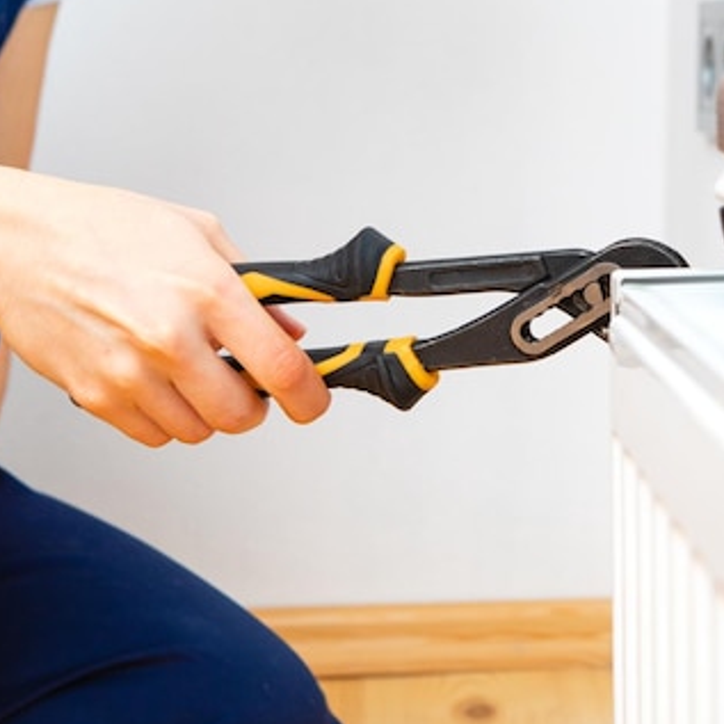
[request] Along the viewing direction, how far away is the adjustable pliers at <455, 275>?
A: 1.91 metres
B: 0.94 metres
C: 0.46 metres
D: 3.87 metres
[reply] B: 0.94 metres
